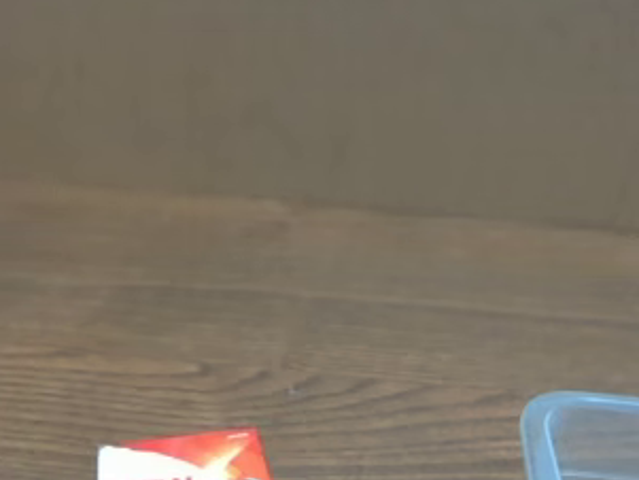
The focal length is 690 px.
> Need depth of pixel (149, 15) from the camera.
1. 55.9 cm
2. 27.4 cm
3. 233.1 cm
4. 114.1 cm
1.
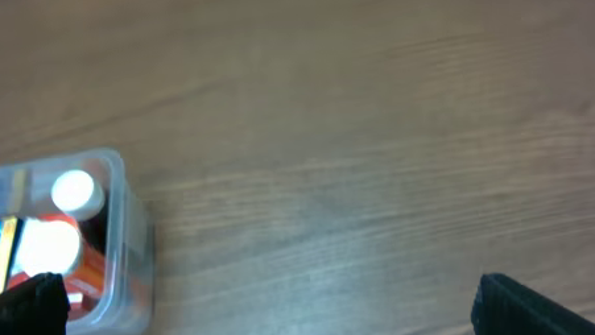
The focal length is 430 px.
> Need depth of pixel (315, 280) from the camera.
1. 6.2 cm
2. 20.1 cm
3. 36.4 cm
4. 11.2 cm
3.
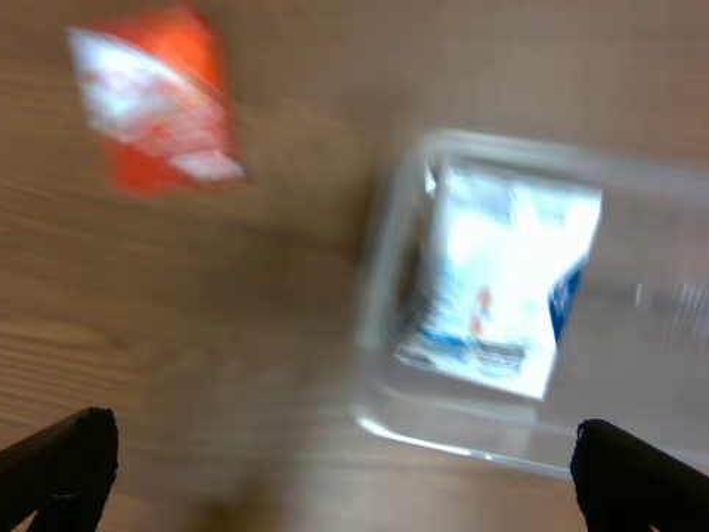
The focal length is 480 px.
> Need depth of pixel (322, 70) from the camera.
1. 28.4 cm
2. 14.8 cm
1.
